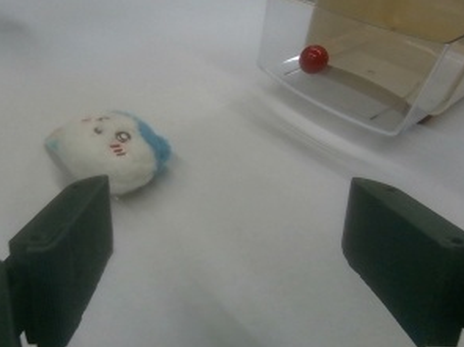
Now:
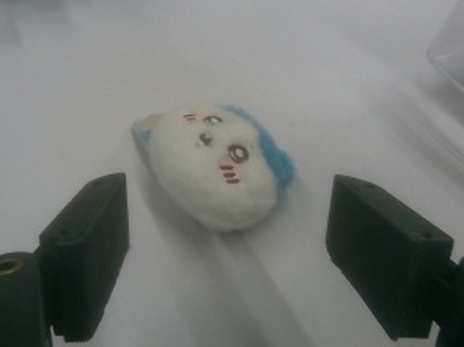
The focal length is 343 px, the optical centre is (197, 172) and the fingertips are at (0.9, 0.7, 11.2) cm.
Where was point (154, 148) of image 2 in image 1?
[62, 148]
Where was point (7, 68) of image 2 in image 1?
out of view
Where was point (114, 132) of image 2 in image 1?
[28, 148]
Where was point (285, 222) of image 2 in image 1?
[172, 188]
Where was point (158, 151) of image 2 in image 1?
[64, 145]
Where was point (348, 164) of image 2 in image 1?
[217, 145]
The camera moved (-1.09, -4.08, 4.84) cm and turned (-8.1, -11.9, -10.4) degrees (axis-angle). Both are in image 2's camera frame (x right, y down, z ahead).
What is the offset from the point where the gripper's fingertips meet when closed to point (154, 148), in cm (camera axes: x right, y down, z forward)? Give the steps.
In image 1: (62, 148)
Lens distortion: small
Corrected for the turn = (62, 148) rotated by (8.1, 11.9, 10.4) degrees = (147, 84)
Parallax in y = 84 - 148 = -64 px
Pixels from centre = 84 - 172 = -88 px
Depth = (focal length · move down - pixels from centre · move ahead) / parallax = (343 · (-4.08) - (-88) · 4.84) / (-64) = (-1399.44 - (-425.92)) / (-64) = -973.52 / (-64) = 15.2 cm
Right of the camera = (x - centre x) · depth / focal length = (154 - 197) · 15.2 / 343 = -1.9 cm
Down from the camera = (y - centre y) · depth / focal length = (148 - 172) · 15.2 / 343 = -1.1 cm
Offset = (right, down, depth) - fingertips = (-1.9, -1.1, 15.2) - (0.9, 0.7, 11.2) = (-2.8, -1.8, 4.0) cm
Would closing now pinch that exact spot? no
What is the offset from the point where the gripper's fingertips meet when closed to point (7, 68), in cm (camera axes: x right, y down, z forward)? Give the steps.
In image 1: out of view, so can't triangulate
Depth by eye ≈ 21.8 cm
Right of the camera ≈ -12.2 cm
Down from the camera ≈ -6.7 cm
Offset = (right, down, depth) - fingertips = (-12.2, -6.7, 21.8) - (0.9, 0.7, 11.2) = (-13.1, -7.4, 10.6) cm
Would closing now pinch that exact spot? no
